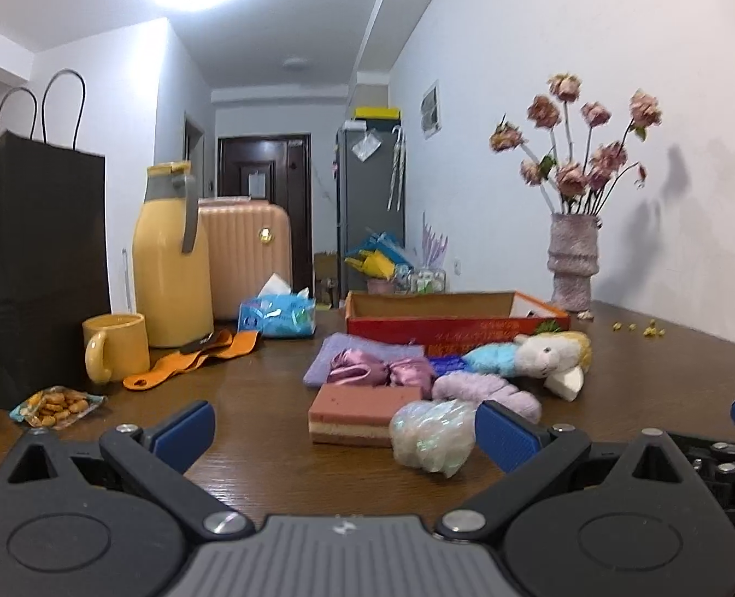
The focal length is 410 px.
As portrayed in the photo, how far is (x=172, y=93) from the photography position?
9.480 ft

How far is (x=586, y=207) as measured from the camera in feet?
2.848

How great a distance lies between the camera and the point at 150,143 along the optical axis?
258.7 centimetres

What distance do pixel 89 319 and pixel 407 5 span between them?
9.708ft

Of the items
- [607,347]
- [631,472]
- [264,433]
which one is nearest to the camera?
[631,472]

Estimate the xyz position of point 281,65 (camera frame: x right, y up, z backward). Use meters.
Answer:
(-0.894, 2.519, -3.818)

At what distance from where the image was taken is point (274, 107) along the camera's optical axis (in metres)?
4.717

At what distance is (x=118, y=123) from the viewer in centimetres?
250.6

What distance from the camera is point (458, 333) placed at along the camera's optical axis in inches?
21.85

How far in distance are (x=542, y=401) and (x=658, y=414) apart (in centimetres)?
14.6

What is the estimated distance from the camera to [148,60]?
2.468 meters

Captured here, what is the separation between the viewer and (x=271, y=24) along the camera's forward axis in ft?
9.412

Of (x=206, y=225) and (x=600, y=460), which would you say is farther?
(x=206, y=225)

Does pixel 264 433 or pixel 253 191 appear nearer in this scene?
pixel 264 433

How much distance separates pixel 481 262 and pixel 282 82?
368.1 centimetres

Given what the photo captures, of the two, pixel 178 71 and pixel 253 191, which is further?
pixel 253 191

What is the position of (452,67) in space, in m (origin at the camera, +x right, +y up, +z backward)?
(0.520, 1.379, -2.128)

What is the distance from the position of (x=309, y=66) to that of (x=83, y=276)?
13.979ft

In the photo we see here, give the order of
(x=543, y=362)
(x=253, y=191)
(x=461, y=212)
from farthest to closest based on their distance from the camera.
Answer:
(x=253, y=191), (x=461, y=212), (x=543, y=362)

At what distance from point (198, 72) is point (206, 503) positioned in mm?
4706

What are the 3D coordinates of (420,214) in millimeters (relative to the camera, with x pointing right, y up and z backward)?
(401, 633, -3021)

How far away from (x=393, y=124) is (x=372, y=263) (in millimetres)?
1309

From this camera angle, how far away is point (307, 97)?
4554 mm
